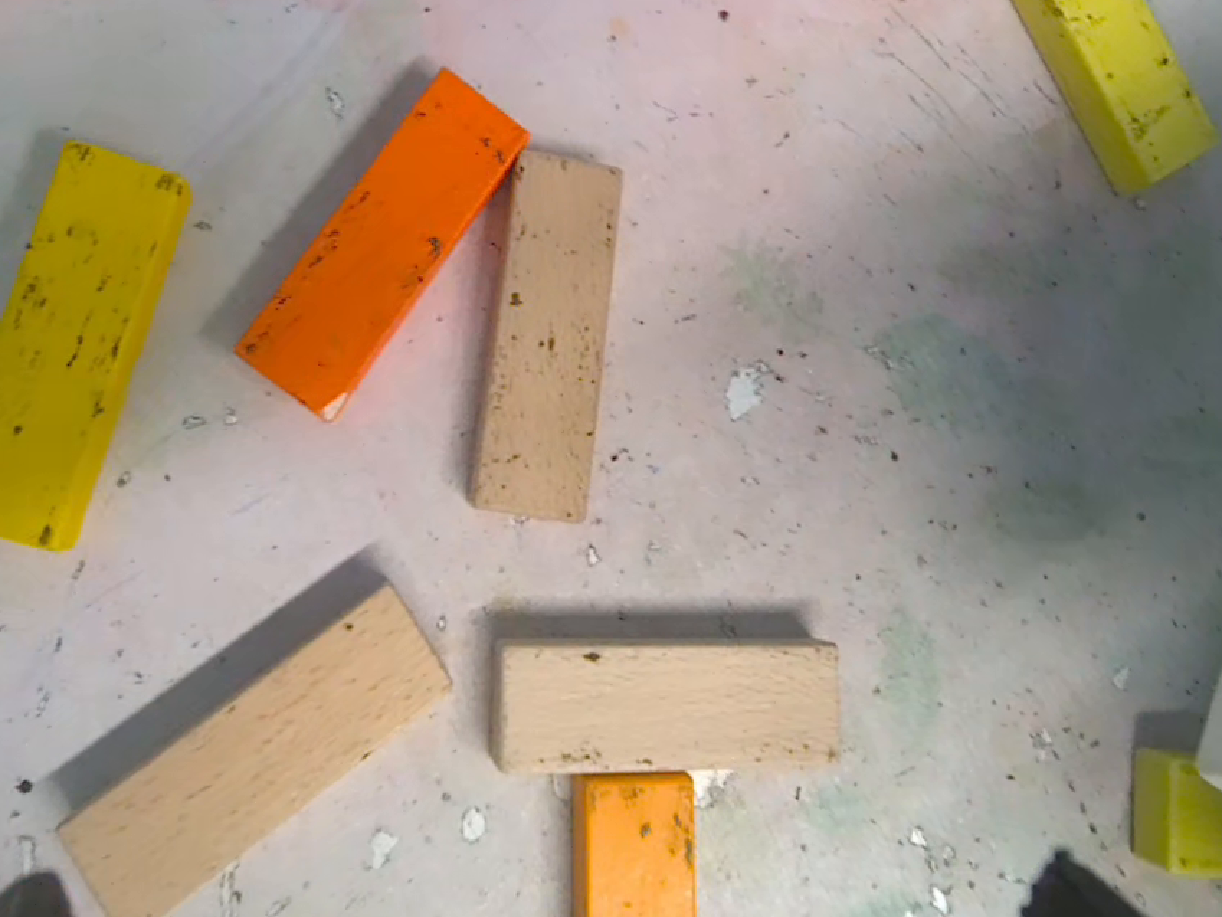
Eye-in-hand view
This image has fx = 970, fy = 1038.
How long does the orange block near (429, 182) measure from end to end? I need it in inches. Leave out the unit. 3.4
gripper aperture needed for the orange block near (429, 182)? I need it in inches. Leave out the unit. 1.1
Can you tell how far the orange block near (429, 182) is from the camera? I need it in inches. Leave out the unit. 9.8
